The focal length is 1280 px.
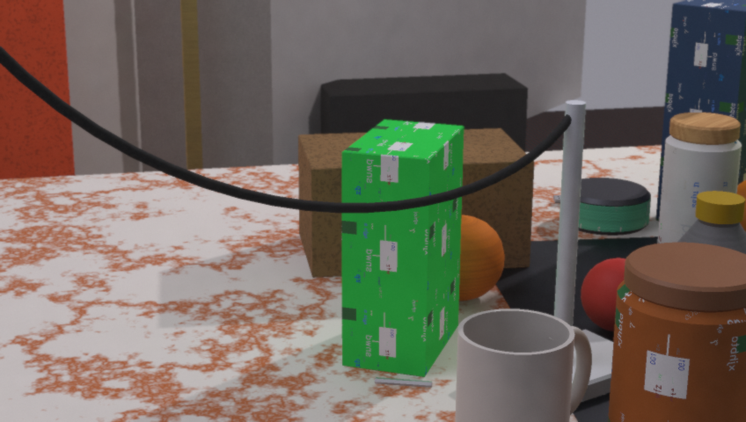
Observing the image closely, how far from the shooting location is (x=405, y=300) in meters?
0.899

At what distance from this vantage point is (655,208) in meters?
1.295

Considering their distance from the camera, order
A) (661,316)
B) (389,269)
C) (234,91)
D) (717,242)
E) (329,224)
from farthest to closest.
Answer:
(234,91) → (329,224) → (389,269) → (717,242) → (661,316)

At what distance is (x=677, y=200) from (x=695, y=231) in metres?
0.273

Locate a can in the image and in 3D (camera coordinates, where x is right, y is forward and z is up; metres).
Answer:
(613,207), at (0.226, 1.201, 0.004)

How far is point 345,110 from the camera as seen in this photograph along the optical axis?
4.187 meters

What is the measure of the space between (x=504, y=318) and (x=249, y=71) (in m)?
2.934

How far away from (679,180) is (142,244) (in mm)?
486

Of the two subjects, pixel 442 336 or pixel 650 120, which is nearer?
pixel 442 336

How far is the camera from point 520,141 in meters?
4.352

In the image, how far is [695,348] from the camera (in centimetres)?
70.9

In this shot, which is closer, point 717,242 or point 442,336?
point 717,242

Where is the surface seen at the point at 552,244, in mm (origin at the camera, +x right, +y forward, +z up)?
(166, 1185, -31)

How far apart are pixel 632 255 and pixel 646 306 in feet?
0.136

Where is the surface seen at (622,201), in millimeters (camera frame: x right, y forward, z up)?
(235, 1204, 9)

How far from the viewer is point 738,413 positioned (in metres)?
0.728

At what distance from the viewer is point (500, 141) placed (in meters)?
1.157

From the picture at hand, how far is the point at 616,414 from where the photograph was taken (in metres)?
0.756
